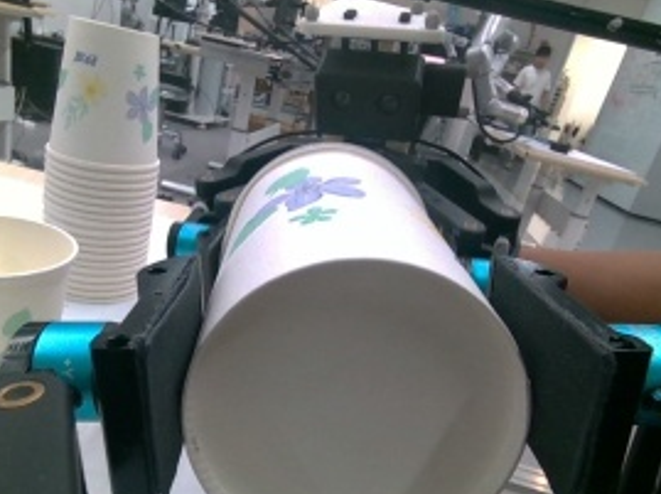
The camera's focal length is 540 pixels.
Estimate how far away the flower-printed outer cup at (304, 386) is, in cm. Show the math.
Actual size ≈ 4.9 cm
Edges: (192, 461), (467, 279)
Size in the image = √((467 - 192)² + (461 - 279)²) = 330 px
Depth = focal length × actual size / size in the image = 540 × 4.9 / 330 = 8.0 cm
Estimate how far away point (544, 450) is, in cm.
8.2
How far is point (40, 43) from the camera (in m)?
3.26
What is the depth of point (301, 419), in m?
0.08
